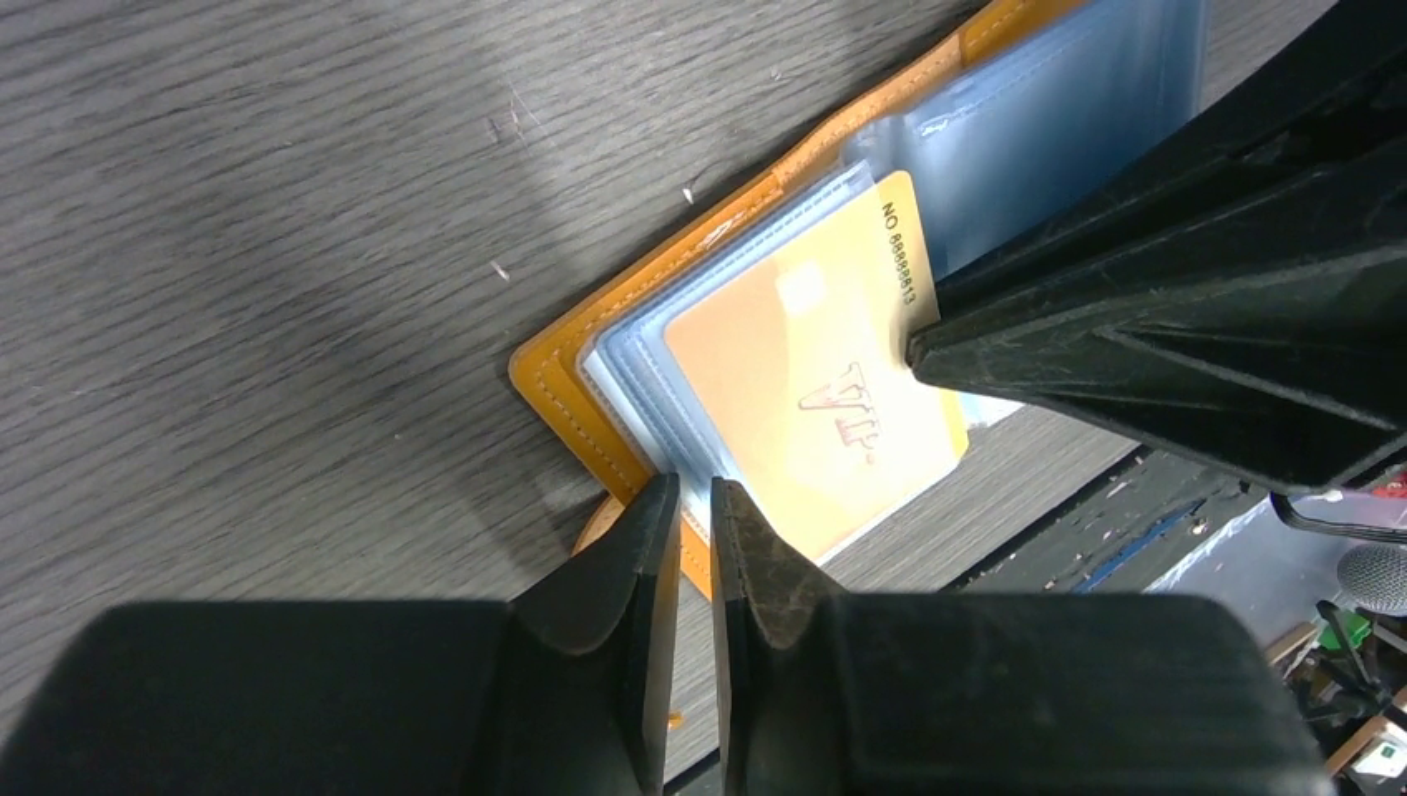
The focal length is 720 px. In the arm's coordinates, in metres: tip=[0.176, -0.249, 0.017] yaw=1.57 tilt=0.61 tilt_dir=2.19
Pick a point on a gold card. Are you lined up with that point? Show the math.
Gold card: at (842, 435)
Going straight down, the gripper lands at: (688, 488)
Error right in the image ≈ 0.035 m
Error up in the image ≈ 0.005 m
Image right, in the arm's axes = (cos(yaw), sin(yaw)) = (cos(1.57), sin(1.57)) = (0.001, 1.000)
Image up, in the arm's axes = (-sin(yaw), cos(yaw)) = (-1.000, 0.001)
Move = error right × image right + error up × image up = 0.035 × (0.001, 1.000) + 0.005 × (-1.000, 0.001) = (-0.005, 0.035) m
Goal = tip + move = (0.176, -0.249) + (-0.005, 0.035) = (0.171, -0.214) m
Distance to move = √((-0.005)² + 0.035²) = 0.035 m
Lined up (within 0.02 m)? 0.035 ≥ 0.02, so no
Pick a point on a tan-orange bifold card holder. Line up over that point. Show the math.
Tan-orange bifold card holder: at (545, 373)
Going straight down, the gripper lands at: (688, 488)
Error right in the image ≈ -0.026 m
Error up in the image ≈ 0.032 m
Image right, in the arm's axes = (cos(yaw), sin(yaw)) = (cos(1.57), sin(1.57)) = (0.001, 1.000)
Image up, in the arm's axes = (-sin(yaw), cos(yaw)) = (-1.000, 0.001)
Move = error right × image right + error up × image up = -0.026 × (0.001, 1.000) + 0.032 × (-1.000, 0.001) = (-0.032, -0.026) m
Goal = tip + move = (0.176, -0.249) + (-0.032, -0.026) = (0.144, -0.275) m
Distance to move = √((-0.032)² + (-0.026)²) = 0.041 m
Already lined up (within 0.02 m)? 0.041 ≥ 0.02, so no
